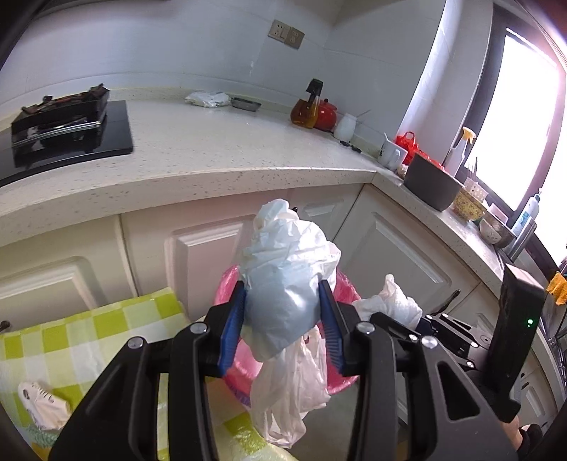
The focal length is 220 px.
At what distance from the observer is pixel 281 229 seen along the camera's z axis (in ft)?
0.393

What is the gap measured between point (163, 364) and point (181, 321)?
25.9 cm

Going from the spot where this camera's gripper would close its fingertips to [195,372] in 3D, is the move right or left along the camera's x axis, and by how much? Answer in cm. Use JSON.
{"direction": "left", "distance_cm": 2.6}

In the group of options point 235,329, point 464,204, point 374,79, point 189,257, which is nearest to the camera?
point 235,329

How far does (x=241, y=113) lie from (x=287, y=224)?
24.42 inches

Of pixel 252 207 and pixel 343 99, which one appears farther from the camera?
pixel 343 99

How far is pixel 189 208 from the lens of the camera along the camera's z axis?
281 millimetres

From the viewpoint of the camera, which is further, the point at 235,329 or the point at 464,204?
the point at 464,204

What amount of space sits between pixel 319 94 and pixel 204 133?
502 millimetres

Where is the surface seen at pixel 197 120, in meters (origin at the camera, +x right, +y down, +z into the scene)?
(-0.184, -0.244, 0.402)

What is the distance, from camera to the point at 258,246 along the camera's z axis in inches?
4.61

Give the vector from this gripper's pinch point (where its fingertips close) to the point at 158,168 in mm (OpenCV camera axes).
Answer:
(-137, -107, 75)

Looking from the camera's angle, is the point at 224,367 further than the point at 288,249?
No

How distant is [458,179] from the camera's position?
781 mm

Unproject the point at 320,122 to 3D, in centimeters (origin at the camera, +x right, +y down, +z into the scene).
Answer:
(14.4, -42.7, 75.4)

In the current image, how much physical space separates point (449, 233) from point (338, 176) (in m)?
0.314

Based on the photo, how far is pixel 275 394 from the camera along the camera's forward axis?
98 mm

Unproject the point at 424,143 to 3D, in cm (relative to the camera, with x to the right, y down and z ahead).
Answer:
(71.1, -45.0, 86.1)

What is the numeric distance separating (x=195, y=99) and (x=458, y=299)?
951 mm

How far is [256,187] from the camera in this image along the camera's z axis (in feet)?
0.986

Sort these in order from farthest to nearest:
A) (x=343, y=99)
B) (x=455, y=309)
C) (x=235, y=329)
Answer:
1. (x=343, y=99)
2. (x=455, y=309)
3. (x=235, y=329)

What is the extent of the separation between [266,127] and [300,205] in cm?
23.4

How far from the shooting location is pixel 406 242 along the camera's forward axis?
1.780 ft

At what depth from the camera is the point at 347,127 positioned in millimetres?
721

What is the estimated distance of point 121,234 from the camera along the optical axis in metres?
0.229

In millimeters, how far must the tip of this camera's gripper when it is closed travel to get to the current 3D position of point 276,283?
28

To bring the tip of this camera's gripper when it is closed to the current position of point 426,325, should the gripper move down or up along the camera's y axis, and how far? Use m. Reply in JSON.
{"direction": "down", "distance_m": 0.057}
